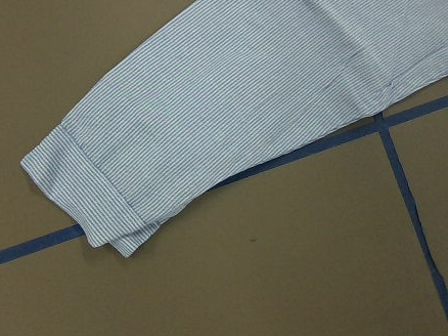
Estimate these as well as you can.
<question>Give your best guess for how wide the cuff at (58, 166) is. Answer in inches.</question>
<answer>roughly 1.6 inches</answer>
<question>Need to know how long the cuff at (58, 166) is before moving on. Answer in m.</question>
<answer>roughly 0.098 meters</answer>
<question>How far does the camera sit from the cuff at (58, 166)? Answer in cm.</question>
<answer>roughly 37.8 centimeters</answer>
